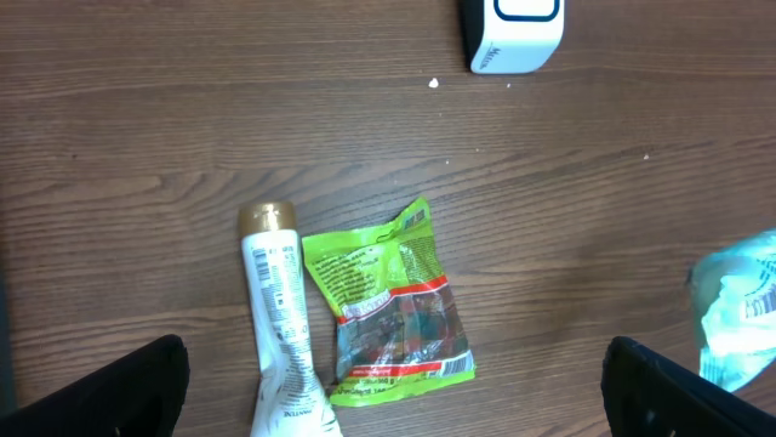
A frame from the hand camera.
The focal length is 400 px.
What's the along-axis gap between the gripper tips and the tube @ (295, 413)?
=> approximately 5.4 inches
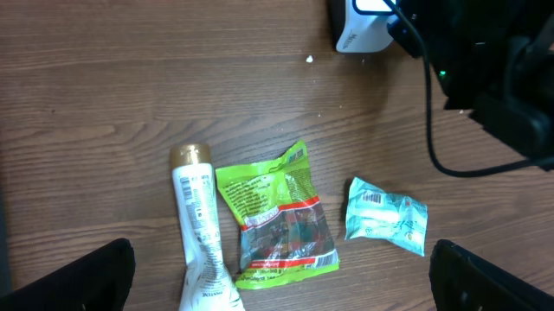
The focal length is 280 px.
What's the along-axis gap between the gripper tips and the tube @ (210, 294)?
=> approximately 5.4 inches
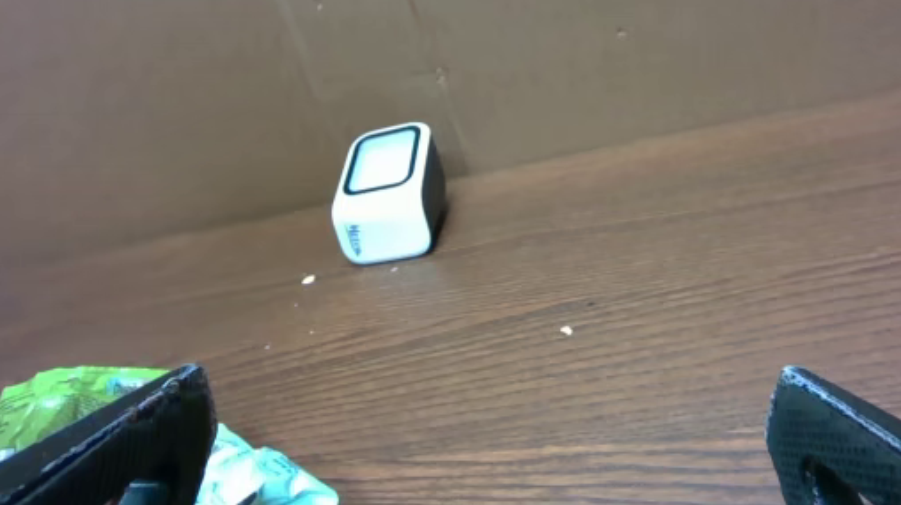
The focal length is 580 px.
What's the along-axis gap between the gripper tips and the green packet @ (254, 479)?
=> approximately 4.8 inches
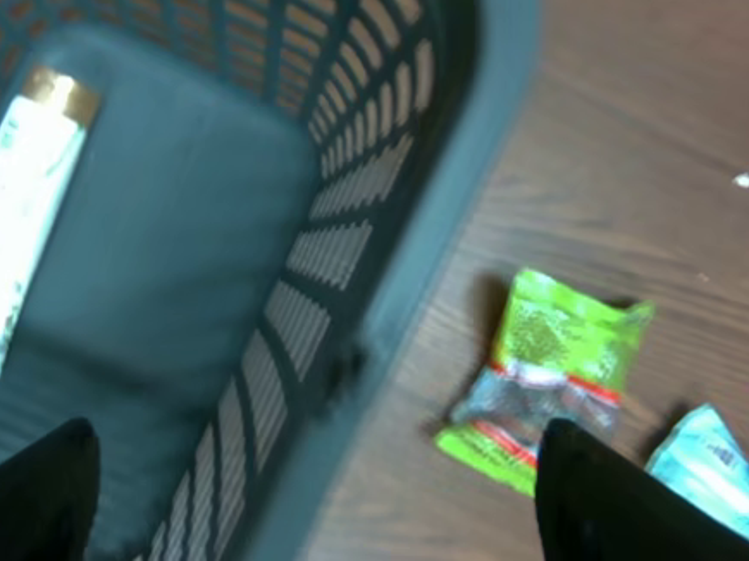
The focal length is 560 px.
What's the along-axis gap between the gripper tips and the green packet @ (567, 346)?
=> approximately 10.2 inches
